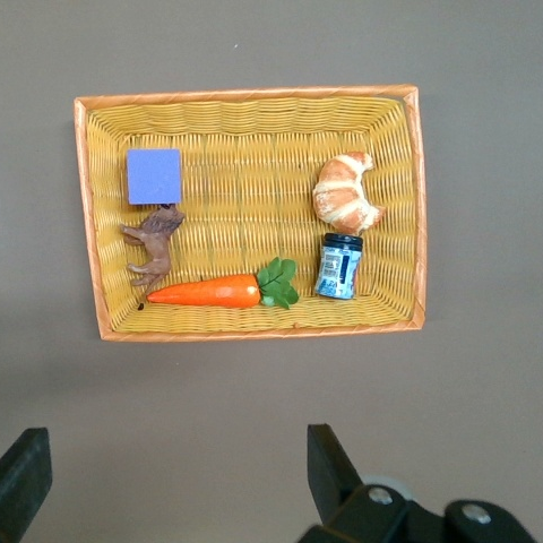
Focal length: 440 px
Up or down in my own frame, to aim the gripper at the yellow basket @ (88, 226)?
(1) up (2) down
1
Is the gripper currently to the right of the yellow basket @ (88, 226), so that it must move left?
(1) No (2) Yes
2
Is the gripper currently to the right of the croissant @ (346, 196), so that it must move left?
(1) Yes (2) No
2
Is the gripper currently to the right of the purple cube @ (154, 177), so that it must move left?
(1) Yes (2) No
1
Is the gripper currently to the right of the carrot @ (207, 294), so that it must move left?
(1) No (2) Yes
1
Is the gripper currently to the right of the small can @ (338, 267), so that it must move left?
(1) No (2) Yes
1
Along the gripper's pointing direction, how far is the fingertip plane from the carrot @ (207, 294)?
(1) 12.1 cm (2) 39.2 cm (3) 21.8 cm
2
